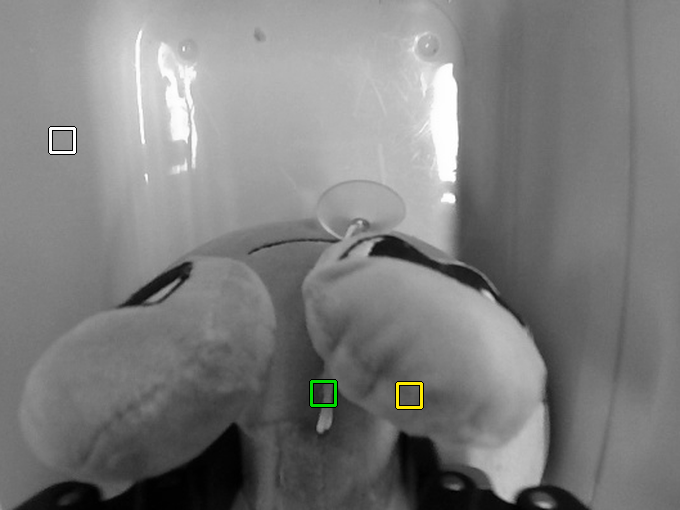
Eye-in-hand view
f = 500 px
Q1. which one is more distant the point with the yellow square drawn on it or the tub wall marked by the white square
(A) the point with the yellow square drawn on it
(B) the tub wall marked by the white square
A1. B

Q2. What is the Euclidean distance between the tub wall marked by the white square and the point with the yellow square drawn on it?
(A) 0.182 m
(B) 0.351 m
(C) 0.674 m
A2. A

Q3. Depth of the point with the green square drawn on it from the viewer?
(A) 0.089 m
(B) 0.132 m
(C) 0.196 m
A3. B

